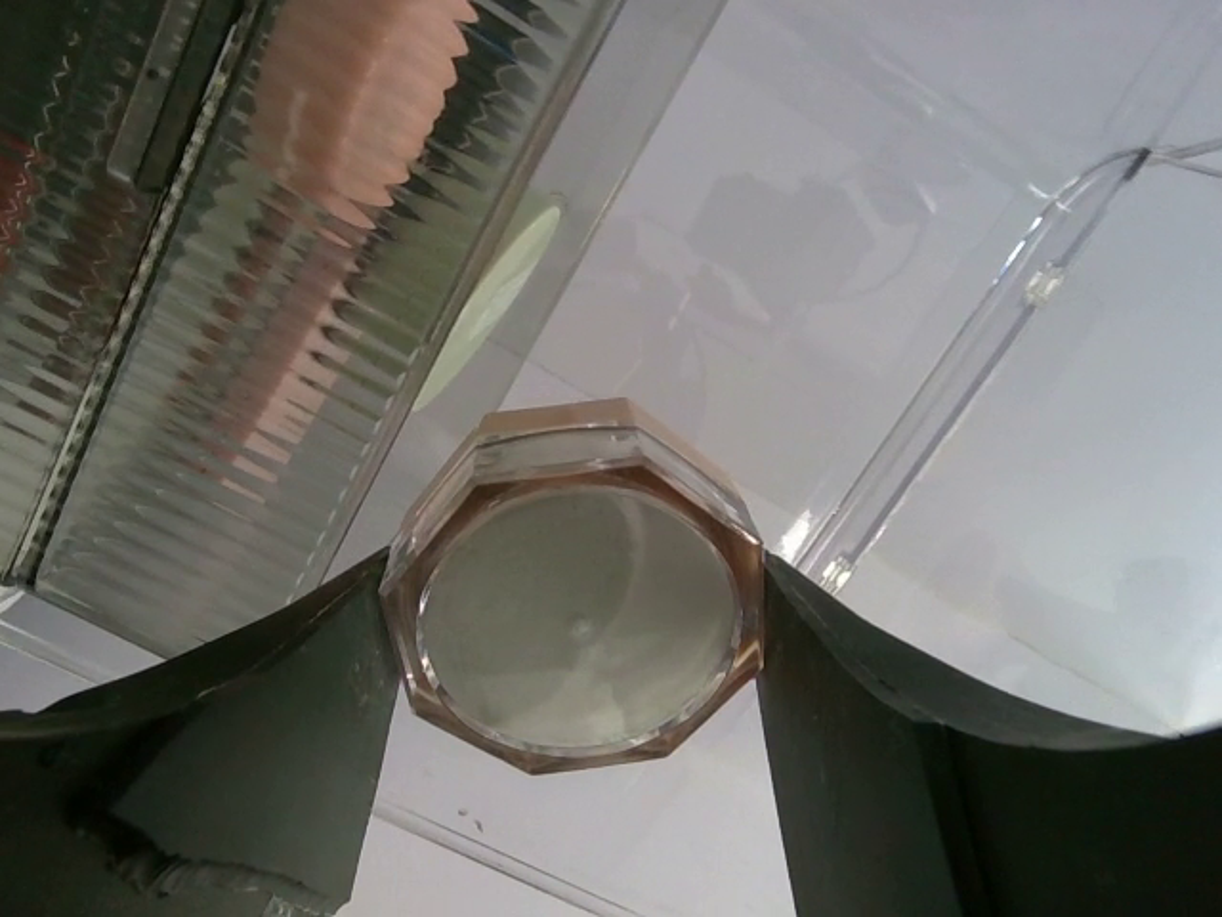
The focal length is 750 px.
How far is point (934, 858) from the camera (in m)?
0.06
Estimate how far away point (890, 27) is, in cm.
27.3
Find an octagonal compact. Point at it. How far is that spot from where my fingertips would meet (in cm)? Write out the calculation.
Where the fingertips would meet: pixel (579, 553), depth ≈ 14.9 cm
Octagonal compact: pixel (575, 581), depth ≈ 13.6 cm
Forward = object depth − fingertip depth = 13.6 − 14.9 = -1.3 cm
Right of the fingertips ≈ 0.0 cm
Down from the fingertips ≈ 0.4 cm
Distance = √(forward² + right² + down²) = √((-1.3)² + 0.0² + 0.4²) = 1.4 cm
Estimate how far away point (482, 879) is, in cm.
46.7
